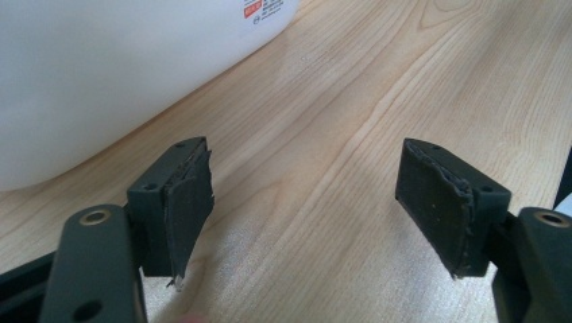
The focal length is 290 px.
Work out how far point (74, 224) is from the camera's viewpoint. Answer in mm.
64 millimeters
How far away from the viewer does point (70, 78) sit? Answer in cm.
8.0 centimeters
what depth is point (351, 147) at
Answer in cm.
13.5 centimeters
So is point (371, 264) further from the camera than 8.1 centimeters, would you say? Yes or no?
yes
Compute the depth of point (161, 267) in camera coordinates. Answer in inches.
2.9 inches
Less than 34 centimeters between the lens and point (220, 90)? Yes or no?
yes
